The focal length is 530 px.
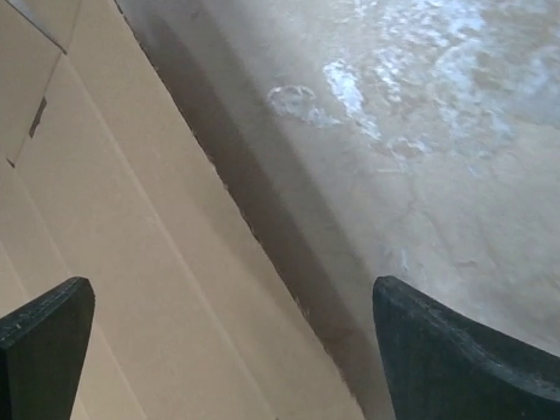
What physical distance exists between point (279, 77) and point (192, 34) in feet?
0.160

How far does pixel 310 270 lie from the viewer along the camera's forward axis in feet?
0.693

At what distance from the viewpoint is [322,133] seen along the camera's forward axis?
204mm

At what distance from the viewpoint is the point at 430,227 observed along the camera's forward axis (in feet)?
0.616

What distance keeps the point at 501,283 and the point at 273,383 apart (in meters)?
0.088

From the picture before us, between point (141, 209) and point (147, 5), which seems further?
point (147, 5)

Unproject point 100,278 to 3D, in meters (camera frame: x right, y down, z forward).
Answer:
(-0.088, 0.033, 0.250)

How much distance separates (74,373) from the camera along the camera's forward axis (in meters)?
0.126

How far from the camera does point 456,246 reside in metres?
0.184

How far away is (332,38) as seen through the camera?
0.199 meters

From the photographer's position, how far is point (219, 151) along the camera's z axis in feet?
0.749

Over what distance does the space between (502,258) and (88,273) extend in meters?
0.186

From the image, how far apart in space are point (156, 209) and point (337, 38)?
0.097m

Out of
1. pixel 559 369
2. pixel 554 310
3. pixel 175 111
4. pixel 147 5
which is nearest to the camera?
pixel 559 369

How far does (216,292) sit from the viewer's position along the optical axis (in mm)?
204

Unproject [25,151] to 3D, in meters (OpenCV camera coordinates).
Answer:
(-0.134, -0.031, 0.266)

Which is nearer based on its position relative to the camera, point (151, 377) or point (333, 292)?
point (333, 292)

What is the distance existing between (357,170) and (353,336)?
6.4 cm

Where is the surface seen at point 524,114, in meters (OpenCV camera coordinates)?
(0.076, -0.030, 0.171)

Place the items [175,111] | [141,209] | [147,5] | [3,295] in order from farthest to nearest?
1. [3,295]
2. [147,5]
3. [141,209]
4. [175,111]

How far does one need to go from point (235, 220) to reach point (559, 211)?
4.07 inches

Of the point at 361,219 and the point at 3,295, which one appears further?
the point at 3,295

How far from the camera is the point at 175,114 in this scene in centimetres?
19.2
